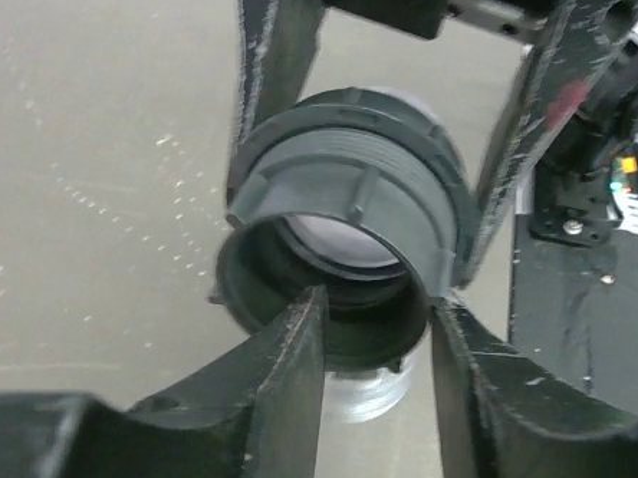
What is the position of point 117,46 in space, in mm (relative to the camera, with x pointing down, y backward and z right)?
(-187, -559, -195)

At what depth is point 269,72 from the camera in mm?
150

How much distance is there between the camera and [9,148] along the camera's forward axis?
0.485 m

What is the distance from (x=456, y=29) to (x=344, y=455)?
46.8 centimetres

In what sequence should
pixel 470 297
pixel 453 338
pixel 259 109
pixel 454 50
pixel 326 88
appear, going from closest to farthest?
1. pixel 453 338
2. pixel 259 109
3. pixel 470 297
4. pixel 326 88
5. pixel 454 50

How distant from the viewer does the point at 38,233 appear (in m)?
0.444

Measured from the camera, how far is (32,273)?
425 millimetres

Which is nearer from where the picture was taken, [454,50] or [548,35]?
[548,35]

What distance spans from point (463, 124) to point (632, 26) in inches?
16.76

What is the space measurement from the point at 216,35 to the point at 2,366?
1.189ft

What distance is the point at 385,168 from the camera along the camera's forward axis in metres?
0.126

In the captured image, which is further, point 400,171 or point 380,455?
point 380,455

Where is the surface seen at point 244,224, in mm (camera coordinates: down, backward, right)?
(-3, -126, -16)

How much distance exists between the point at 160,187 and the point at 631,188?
42.3 cm

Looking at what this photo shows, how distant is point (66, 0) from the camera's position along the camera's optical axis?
592 mm

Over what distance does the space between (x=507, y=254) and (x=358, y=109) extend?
35.6cm

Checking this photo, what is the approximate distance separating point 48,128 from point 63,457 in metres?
0.520

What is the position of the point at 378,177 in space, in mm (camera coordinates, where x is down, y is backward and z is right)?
(-14, -126, 14)

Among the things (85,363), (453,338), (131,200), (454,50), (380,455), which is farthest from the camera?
(454,50)

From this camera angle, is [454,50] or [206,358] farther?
[454,50]

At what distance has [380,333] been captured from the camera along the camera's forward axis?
142 millimetres

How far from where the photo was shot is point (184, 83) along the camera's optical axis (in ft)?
1.763

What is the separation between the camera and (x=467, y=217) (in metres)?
0.143
